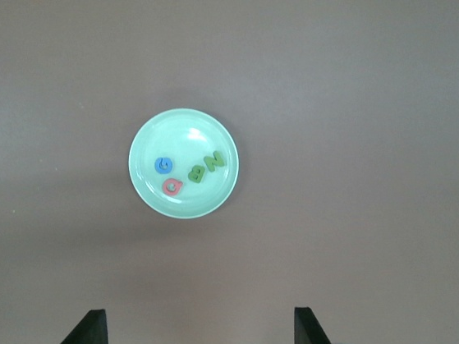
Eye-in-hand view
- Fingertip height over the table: 17.8 inches
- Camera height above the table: 23.7 inches
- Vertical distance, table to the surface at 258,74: 0.0 inches
